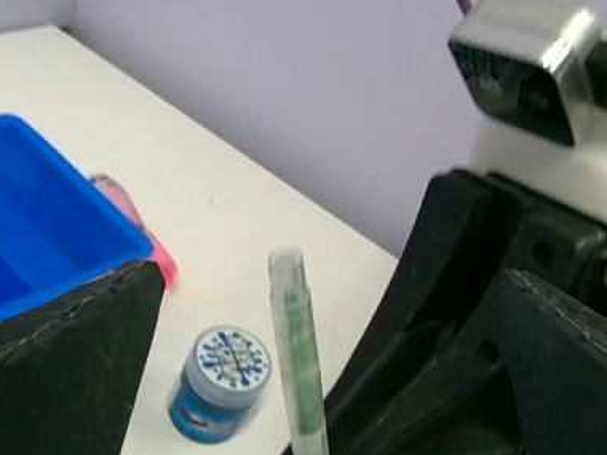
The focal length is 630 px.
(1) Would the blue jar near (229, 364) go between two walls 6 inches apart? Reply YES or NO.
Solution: YES
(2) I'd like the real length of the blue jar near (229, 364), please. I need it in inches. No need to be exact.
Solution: 4 inches
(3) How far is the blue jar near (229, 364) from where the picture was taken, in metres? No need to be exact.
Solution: 0.47 metres
